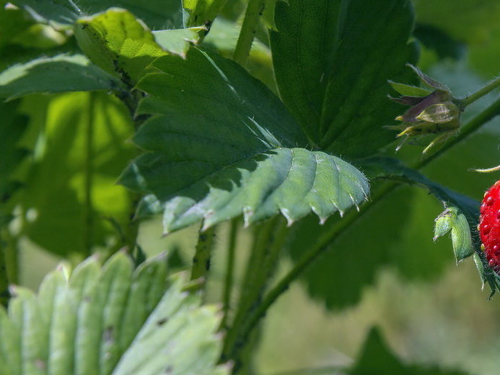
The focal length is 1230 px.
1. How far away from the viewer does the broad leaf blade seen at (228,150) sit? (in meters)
Somewhere near 0.177 meters.
